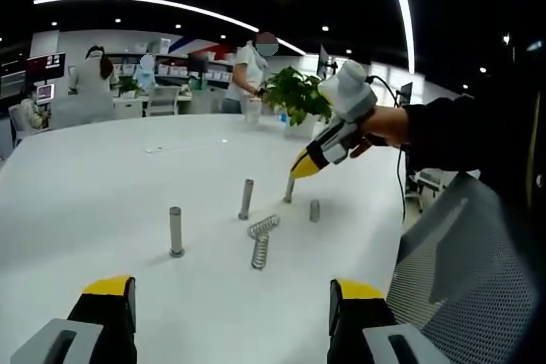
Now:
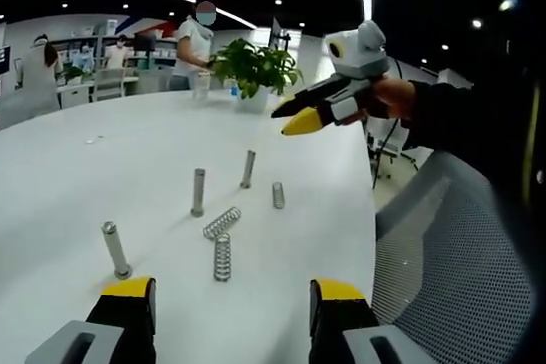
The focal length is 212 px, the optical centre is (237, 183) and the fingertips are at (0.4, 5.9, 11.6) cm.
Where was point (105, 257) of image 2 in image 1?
[161, 239]
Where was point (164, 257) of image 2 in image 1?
[212, 246]
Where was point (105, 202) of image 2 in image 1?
[157, 201]
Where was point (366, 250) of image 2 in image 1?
[387, 261]
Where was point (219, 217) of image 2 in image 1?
[261, 221]
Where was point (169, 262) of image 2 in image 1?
[215, 250]
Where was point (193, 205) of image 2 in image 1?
[241, 210]
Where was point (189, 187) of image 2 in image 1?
[238, 195]
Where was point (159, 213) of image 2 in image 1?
[210, 213]
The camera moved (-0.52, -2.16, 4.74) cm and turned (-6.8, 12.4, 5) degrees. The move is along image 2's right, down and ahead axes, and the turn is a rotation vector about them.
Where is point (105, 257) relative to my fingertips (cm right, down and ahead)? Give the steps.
Match in image 1: (161, 239)
Lens distortion: too large to triangulate
Depth by eye ≈ 16.9 cm
Right of the camera ≈ -12.9 cm
Down from the camera ≈ 7.3 cm
From the fingertips = (right, down, depth) - fingertips = (-12.9, 7.3, 16.9) - (0.4, 5.9, 11.6) = (-13.3, 1.4, 5.3) cm
Between the fingers? no
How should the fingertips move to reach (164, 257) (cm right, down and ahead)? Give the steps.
Match in image 1: (212, 246)
Lens distortion: too large to triangulate
Depth by eye ≈ 18.8 cm
Right of the camera ≈ -7.1 cm
Down from the camera ≈ 7.2 cm
From the fingertips = (right, down, depth) - fingertips = (-7.1, 7.2, 18.8) - (0.4, 5.9, 11.6) = (-7.5, 1.3, 7.2) cm
Between the fingers? no
